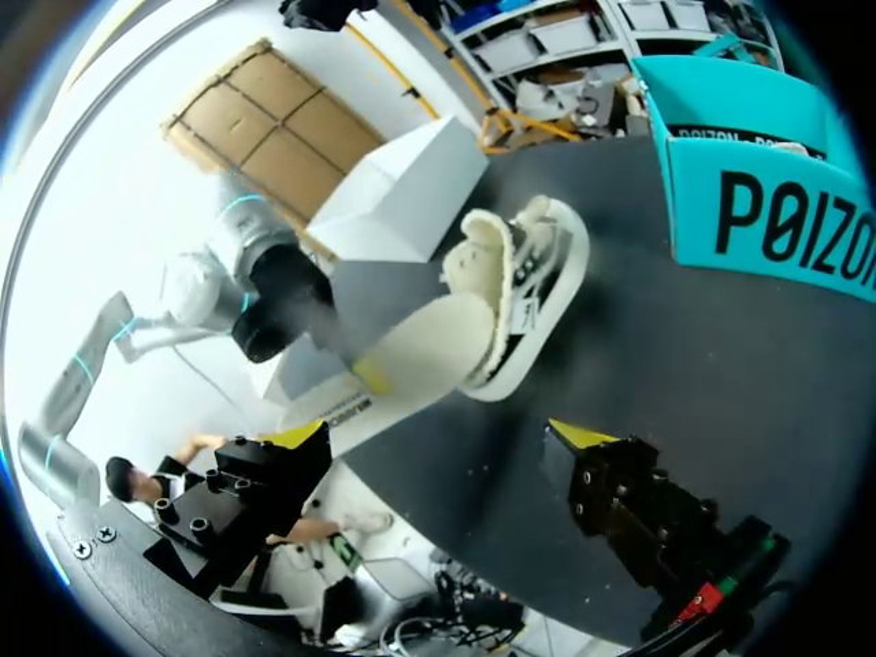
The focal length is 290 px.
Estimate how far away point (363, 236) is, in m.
0.537
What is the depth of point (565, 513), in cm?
19.9
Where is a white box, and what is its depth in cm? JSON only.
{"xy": [390, 212], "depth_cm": 44.0}
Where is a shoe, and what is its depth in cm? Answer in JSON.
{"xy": [524, 266], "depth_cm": 25.6}
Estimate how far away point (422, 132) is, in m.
0.550
